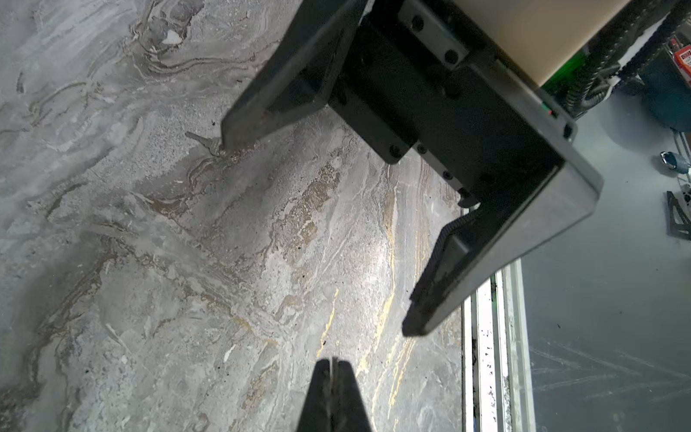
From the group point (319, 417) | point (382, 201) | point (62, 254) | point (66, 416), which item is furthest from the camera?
point (382, 201)

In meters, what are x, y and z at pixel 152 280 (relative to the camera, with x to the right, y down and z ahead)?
(-0.170, 0.053, 0.251)

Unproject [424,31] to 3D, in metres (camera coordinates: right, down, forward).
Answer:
(0.033, -0.074, 0.124)

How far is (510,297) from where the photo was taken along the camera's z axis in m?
0.372

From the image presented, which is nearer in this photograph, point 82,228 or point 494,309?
point 82,228

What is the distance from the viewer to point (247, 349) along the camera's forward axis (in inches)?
10.19

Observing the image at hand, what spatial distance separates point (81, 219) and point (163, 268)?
0.263 ft

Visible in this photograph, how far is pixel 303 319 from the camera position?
0.283 meters

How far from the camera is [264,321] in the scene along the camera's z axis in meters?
0.271

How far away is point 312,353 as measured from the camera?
0.904 ft

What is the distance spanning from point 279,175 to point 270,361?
0.576 ft

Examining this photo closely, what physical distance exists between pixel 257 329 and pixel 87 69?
0.301m

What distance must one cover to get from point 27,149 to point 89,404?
0.692 ft

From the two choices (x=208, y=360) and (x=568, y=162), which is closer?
(x=568, y=162)

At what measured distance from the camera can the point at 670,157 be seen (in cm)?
60.7

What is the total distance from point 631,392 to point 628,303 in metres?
0.115

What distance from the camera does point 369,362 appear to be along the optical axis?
0.290m

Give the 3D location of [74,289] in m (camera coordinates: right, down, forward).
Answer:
(-0.221, 0.056, 0.230)

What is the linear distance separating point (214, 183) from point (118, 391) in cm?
18.0

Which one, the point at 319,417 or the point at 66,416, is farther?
the point at 66,416

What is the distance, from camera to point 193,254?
0.879ft

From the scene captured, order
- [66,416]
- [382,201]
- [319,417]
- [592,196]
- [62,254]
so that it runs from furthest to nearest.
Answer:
[382,201] > [62,254] > [66,416] > [592,196] > [319,417]

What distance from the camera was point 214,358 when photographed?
0.248 meters
